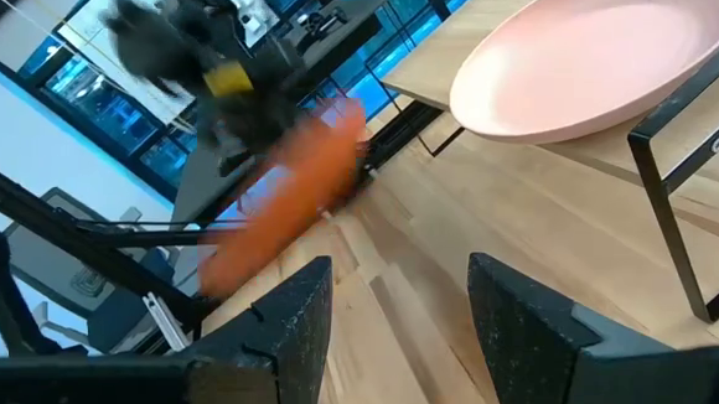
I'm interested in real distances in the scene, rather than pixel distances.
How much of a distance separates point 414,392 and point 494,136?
25.1cm

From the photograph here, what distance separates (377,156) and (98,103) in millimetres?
3057

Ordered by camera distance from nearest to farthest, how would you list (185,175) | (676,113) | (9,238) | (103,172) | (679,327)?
(676,113) → (679,327) → (185,175) → (9,238) → (103,172)

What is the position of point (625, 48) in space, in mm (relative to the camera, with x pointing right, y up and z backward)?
(181, 104, -271)

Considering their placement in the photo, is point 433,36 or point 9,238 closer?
point 433,36

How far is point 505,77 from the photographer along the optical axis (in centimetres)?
33.6

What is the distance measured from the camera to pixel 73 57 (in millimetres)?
2776

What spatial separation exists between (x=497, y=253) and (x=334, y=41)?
0.682 m

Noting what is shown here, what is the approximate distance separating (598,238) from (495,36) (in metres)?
0.205

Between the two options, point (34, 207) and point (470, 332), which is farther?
point (34, 207)

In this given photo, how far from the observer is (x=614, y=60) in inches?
10.66

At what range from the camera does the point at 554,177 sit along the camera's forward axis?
0.443 metres

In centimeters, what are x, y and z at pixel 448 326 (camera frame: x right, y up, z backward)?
(8.9, -12.5, -40.2)

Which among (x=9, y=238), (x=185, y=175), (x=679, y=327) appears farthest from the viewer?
(x=9, y=238)

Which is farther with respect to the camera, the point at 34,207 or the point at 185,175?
the point at 185,175

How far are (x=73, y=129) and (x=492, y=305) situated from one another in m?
3.660

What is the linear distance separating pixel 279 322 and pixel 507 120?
271 millimetres

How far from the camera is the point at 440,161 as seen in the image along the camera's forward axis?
60.0cm

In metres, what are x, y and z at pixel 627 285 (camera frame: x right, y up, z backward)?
(0.217, -0.068, -0.321)

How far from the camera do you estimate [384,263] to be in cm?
52.7

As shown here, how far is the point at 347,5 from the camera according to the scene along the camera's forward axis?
3.382ft

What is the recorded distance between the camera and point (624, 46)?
10.75 inches

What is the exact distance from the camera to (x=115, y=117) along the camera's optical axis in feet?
9.973
